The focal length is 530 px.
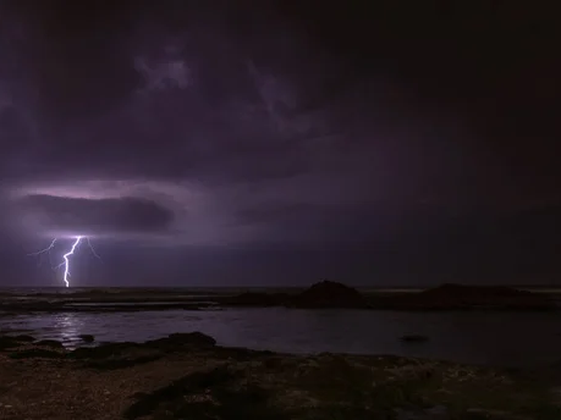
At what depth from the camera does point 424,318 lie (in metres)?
66.1

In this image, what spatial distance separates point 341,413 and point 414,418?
7.82 ft

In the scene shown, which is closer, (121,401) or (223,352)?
(121,401)

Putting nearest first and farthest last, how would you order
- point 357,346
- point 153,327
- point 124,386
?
point 124,386 < point 357,346 < point 153,327

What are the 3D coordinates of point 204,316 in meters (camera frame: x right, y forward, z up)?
(-9.75, 68.99, -13.83)

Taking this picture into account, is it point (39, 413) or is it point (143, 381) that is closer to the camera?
point (39, 413)

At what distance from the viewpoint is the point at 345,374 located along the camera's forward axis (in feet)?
68.7

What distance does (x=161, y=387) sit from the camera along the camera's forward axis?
18813 mm

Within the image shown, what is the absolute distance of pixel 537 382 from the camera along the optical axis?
71.0 feet

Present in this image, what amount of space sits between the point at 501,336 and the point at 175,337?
2666cm

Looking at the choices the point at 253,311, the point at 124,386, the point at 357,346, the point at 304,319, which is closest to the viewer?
the point at 124,386

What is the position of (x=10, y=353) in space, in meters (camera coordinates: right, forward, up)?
(-13.51, 27.04, -7.20)

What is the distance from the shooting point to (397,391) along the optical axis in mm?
19147

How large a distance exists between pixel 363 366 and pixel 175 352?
11849 millimetres

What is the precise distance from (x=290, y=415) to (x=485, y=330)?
3765cm

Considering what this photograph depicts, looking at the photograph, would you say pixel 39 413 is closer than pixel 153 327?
Yes

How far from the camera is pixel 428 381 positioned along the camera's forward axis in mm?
21022

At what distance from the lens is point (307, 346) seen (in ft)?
121

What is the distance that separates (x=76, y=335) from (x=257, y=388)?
1140 inches

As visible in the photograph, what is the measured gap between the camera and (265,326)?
5312cm

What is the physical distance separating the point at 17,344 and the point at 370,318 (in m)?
43.0

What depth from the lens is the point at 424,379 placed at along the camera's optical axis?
21259mm

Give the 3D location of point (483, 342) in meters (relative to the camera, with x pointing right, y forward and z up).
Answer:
(15.23, 39.51, -9.97)
